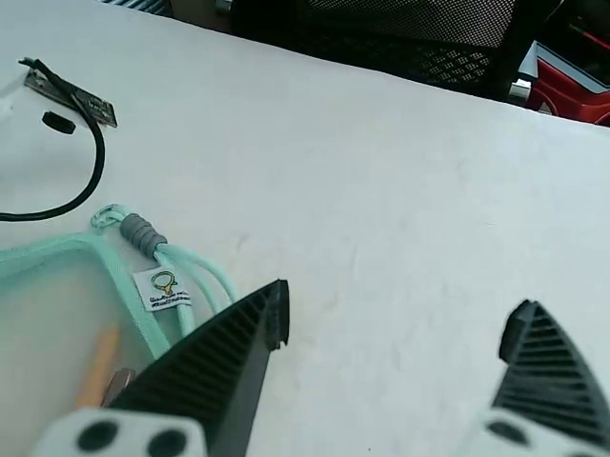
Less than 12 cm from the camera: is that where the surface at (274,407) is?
No.
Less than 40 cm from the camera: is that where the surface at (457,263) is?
Yes.
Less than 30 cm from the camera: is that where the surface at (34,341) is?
Yes.
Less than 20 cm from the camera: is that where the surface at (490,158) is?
No.
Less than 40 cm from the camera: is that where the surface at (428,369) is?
Yes.
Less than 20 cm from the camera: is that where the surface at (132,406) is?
Yes.
